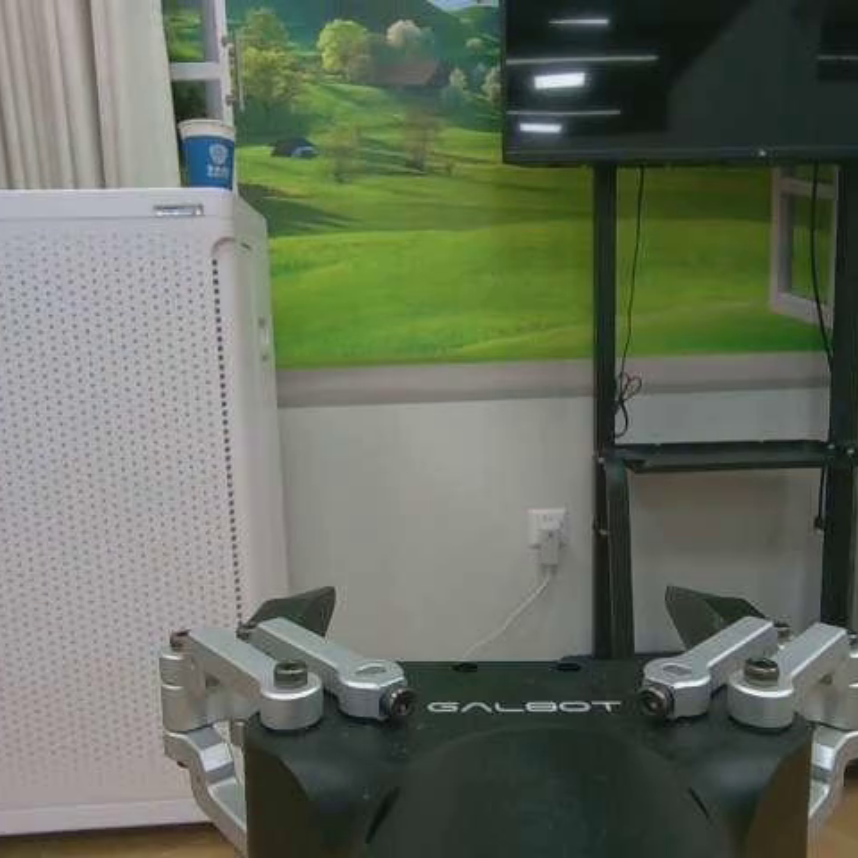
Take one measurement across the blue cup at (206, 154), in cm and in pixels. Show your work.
Physical size ≈ 7.2 cm
Edge pixels: (185, 154), (233, 154)
Size in the image = 233 - 185 = 48 px
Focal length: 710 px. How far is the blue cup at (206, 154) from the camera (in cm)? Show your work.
Distance from the camera = focal length · physical size / size in the image = 710 · 7.2 / 48 = 106.5 cm
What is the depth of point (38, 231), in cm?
99.2
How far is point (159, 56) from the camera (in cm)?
134.7
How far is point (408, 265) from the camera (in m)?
1.510
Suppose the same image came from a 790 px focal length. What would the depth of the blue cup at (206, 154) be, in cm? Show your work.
Distance from the camera = focal length · physical size / size in the image = 790 · 7.2 / 48 = 118.5 cm
